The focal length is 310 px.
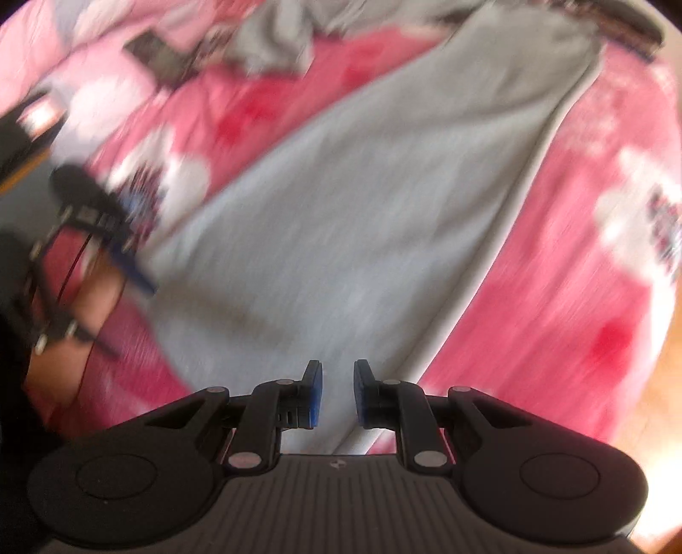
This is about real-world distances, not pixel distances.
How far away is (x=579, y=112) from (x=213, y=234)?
444mm

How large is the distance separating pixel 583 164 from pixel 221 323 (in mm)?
372

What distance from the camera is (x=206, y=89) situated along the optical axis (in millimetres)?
375

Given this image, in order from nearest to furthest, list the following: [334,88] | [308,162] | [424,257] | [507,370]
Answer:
[507,370] → [424,257] → [308,162] → [334,88]

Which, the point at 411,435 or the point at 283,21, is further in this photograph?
the point at 283,21

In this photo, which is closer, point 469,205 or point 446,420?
point 446,420

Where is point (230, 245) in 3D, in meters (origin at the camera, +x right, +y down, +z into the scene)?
(-0.092, -0.039, 0.259)

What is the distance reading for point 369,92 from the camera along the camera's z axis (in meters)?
0.30

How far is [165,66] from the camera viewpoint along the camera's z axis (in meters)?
0.39

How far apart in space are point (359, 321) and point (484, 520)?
0.18m

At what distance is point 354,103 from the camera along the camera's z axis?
299 mm

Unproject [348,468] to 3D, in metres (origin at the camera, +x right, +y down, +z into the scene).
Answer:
(0.002, 0.034, 0.055)

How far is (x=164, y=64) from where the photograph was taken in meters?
0.39

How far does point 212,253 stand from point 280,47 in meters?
0.31

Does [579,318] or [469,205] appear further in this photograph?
[469,205]

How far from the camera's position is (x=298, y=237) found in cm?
24.8

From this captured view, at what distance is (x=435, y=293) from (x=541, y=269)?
0.09m

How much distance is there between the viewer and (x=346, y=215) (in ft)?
0.81

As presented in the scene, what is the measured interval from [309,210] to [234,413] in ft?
0.65

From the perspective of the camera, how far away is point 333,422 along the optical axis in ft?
0.67

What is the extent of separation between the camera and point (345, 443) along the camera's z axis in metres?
0.20

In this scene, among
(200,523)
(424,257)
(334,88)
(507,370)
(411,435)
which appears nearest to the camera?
(200,523)

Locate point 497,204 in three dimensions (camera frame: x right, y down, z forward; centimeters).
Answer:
(12.8, -7.0, 22.8)
